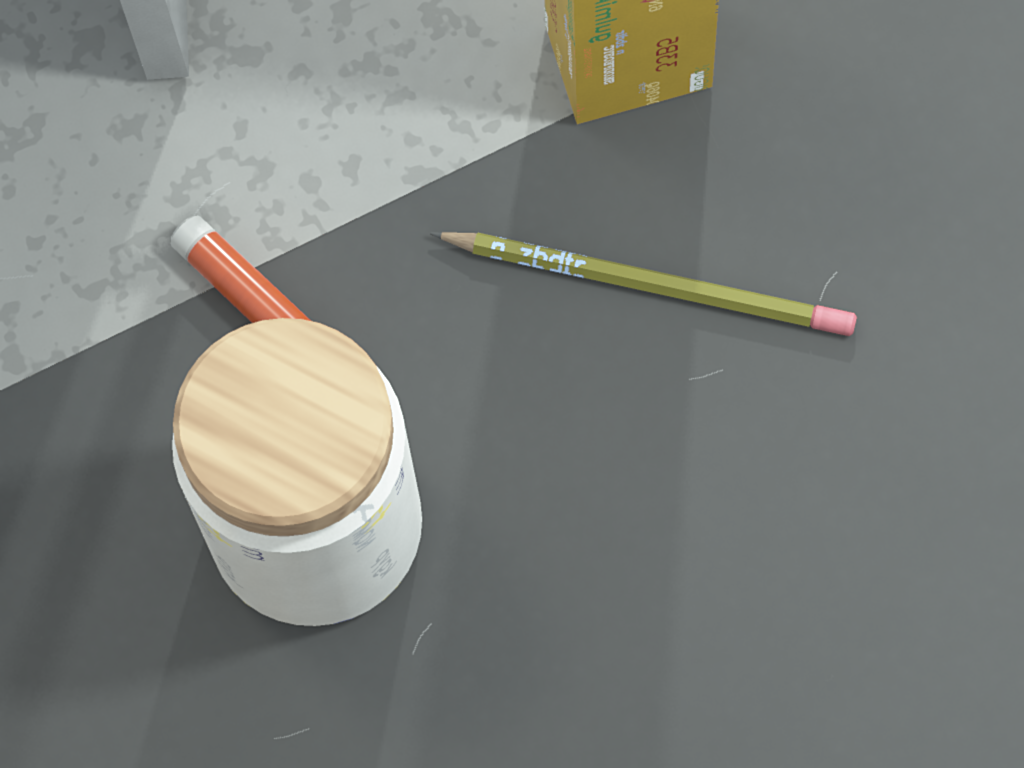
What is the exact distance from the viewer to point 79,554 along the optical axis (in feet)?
3.137

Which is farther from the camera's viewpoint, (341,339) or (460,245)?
(460,245)

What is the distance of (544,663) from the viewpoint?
3.083 feet

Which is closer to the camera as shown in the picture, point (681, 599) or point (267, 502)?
point (267, 502)

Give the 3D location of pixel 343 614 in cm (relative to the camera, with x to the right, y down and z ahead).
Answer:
(-5.2, 7.1, 93.3)

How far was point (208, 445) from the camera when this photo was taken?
0.852 m

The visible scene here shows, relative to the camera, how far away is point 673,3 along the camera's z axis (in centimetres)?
93.4

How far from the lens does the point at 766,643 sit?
3.082ft

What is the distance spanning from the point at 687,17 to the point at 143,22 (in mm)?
174

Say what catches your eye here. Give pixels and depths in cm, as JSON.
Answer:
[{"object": "pencil", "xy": [654, 281], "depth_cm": 97.3}]

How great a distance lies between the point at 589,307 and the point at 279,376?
0.152 meters

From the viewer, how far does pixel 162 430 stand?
96.9 cm

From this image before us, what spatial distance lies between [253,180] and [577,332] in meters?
0.120

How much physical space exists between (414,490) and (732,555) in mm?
107

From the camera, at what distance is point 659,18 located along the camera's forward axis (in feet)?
3.087

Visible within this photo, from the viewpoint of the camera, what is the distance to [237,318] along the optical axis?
981 millimetres

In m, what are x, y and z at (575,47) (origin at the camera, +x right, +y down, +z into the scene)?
(0.020, -0.105, 0.943)
